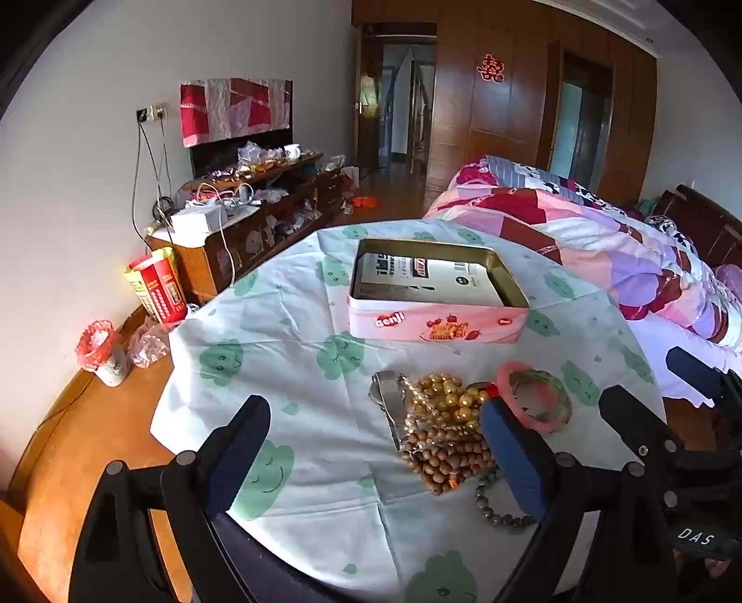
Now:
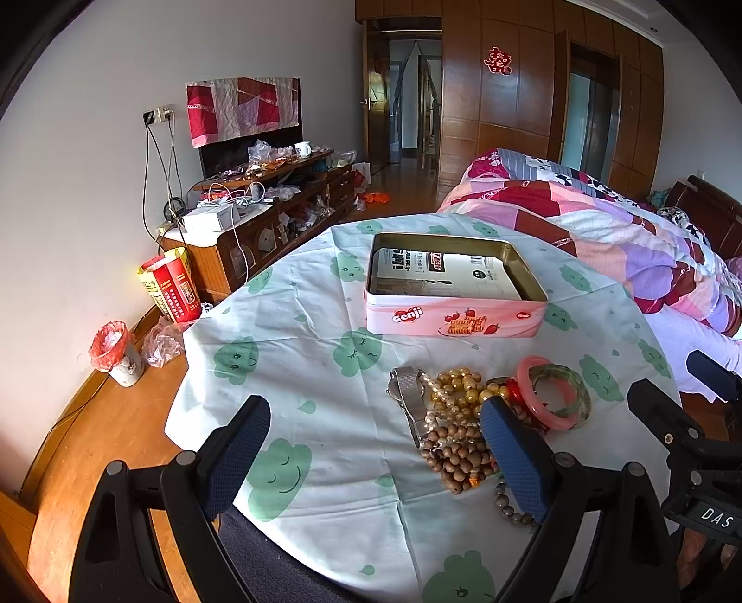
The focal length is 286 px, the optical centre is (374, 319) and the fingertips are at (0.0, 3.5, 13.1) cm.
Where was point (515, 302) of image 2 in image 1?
[497, 308]
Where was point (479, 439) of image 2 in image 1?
[459, 442]
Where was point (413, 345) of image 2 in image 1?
[395, 349]
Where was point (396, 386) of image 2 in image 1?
[378, 389]
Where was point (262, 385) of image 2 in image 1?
[246, 387]
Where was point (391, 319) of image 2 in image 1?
[373, 324]
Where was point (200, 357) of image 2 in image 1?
[185, 358]
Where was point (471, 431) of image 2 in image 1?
[451, 434]
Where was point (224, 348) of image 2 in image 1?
[210, 349]
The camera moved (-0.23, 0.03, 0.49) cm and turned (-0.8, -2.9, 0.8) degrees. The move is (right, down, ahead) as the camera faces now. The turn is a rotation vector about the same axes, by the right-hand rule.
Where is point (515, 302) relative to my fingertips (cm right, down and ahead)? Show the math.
Match in image 1: (497, 308)
Lens distortion: small
Without the rotation = (497, 308) rotated by (0.8, 2.9, -0.8) degrees = (514, 302)
Shift in x = 514 - 515 = -1 px, too small to triangulate
Depth by eye ≈ 25.8 cm
Right of the camera ≈ 14.0 cm
Down from the camera ≈ -1.7 cm
Offset = (right, down, depth) - fingertips = (14.0, -1.7, 25.8) - (0.0, 3.5, 13.1) = (14.0, -5.2, 12.7) cm
Would closing now pinch that exact spot? no
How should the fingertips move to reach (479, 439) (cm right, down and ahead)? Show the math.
Match in image 1: (459, 442)
Lens distortion: too large to triangulate
Depth by eye ≈ 17.8 cm
Right of the camera ≈ 7.4 cm
Down from the camera ≈ 8.4 cm
Offset = (right, down, depth) - fingertips = (7.4, 8.4, 17.8) - (0.0, 3.5, 13.1) = (7.4, 4.9, 4.7) cm
Would closing now pinch that exact spot? no
